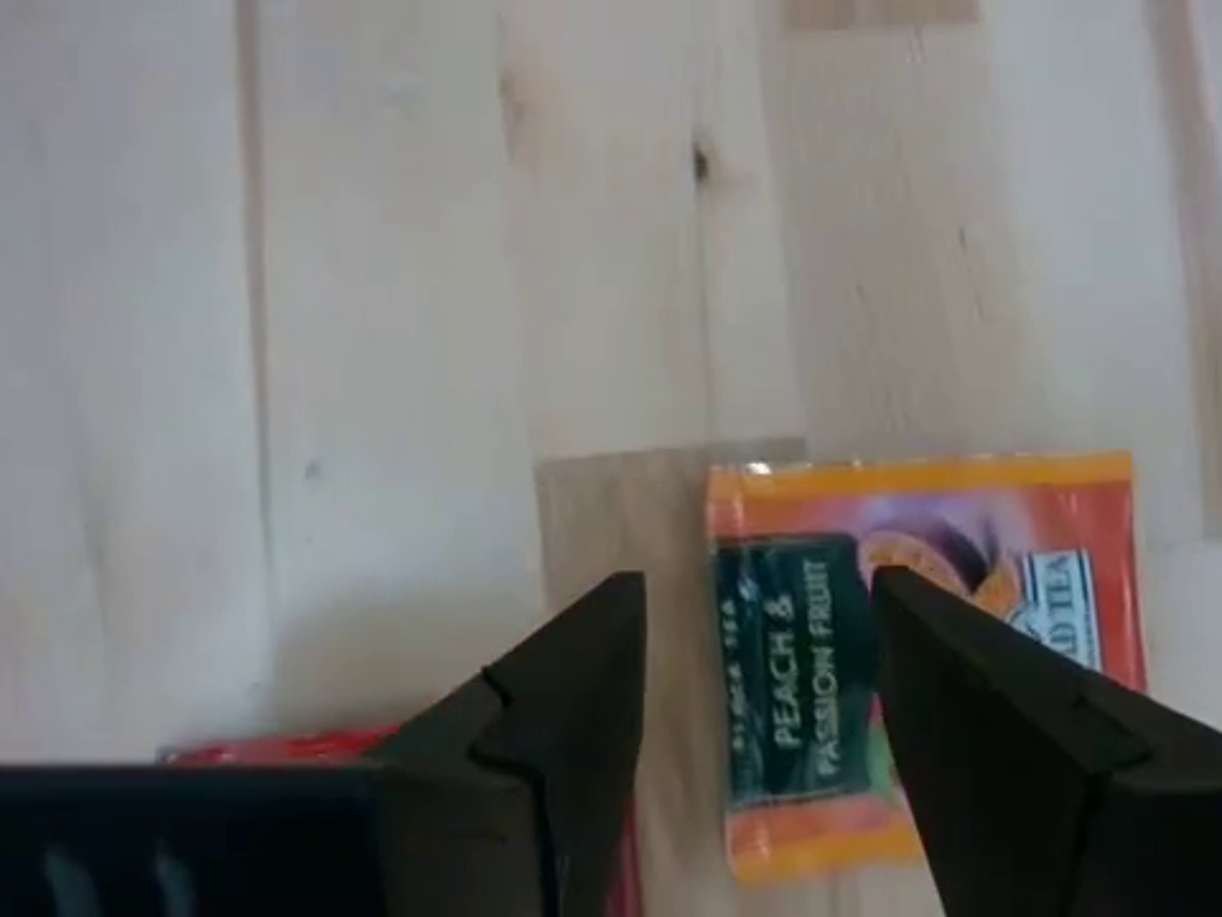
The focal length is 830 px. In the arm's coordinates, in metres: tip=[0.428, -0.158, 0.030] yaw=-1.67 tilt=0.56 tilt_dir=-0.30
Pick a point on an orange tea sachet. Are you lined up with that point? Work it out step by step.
Orange tea sachet: at (798, 668)
Spot straight below the gripper: (733, 615)
Offset right in the picture ~ 0.011 m
Offset up in the picture ~ -0.009 m
Picture right, in the arm's axes = (cos(yaw), sin(yaw)) = (cos(-1.67), sin(-1.67)) = (-0.099, -0.995)
Picture up, in the arm's axes = (-sin(yaw), cos(yaw)) = (0.995, -0.099)
Move = offset right * picture right + offset up * picture up = 0.011 * (-0.099, -0.995) + (-0.009) * (0.995, -0.099) = (-0.010, -0.010) m
Goal = tip + move = (0.428, -0.158) + (-0.010, -0.010) = (0.418, -0.168) m
Length of the move = sqrt((-0.010)**2 + (-0.010)**2) = 0.014 m
Lined up (within 0.02 m)? 0.014 < 0.02, so yes
